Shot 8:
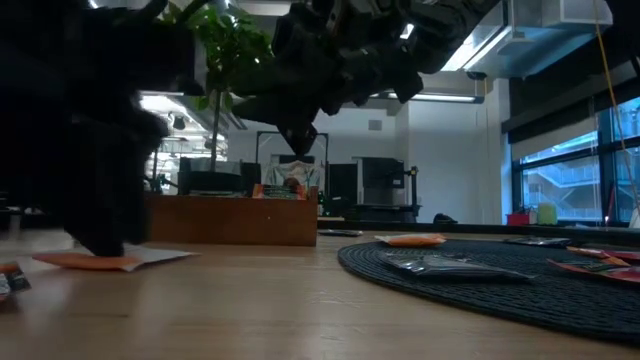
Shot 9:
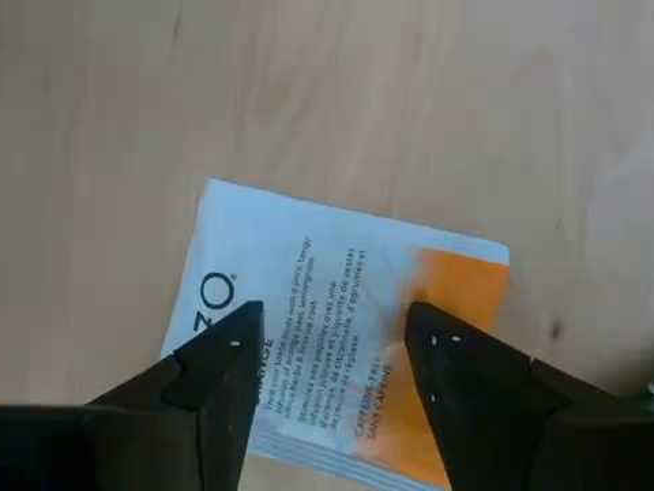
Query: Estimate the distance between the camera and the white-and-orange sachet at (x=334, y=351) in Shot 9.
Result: 0.10 metres.
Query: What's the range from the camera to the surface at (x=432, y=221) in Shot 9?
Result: 0.10 metres.
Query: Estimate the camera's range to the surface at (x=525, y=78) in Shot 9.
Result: 0.10 metres.
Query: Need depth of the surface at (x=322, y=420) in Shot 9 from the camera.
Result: 0.10 metres.
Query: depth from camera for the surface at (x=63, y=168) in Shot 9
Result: 0.11 metres.
